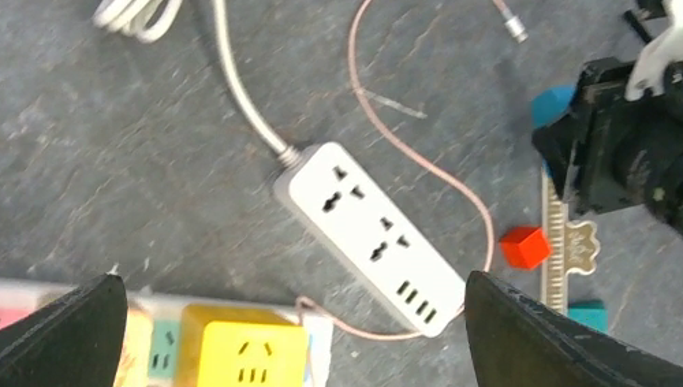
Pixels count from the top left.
Which of the two, point (7, 229) or point (620, 338), is further from the camera?
Answer:
Looking at point (7, 229) and point (620, 338), the one further back is point (620, 338).
Say how far point (465, 75) is from point (459, 350).
Answer:
The distance separating point (465, 75) and point (459, 350) is roughly 0.218 meters.
Estimate depth: point (406, 51).
Answer:
The distance between the lens and point (406, 51) is 0.455 meters.
What's the camera depth reading for point (465, 75)?
Answer:
The distance from the camera to point (465, 75) is 0.478 meters.
